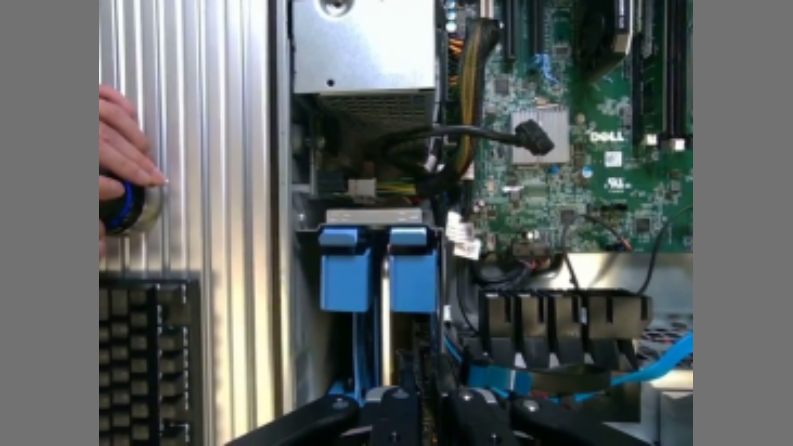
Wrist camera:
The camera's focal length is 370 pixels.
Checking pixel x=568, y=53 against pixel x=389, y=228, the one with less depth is pixel x=389, y=228.
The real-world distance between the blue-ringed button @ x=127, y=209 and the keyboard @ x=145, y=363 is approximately 5 in.
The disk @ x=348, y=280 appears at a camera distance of 7 in.
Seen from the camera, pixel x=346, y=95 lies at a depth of 6 in.
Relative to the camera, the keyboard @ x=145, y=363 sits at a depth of 12 in.
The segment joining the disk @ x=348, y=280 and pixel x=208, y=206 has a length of 9 in.
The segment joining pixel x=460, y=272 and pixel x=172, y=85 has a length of 13 in.
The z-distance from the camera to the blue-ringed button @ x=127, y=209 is 12 in.
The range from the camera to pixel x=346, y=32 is 6 in.
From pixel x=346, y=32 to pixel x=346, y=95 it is 1 in.
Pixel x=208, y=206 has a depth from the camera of 13 in.
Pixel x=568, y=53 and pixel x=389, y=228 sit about 9 in from each other.
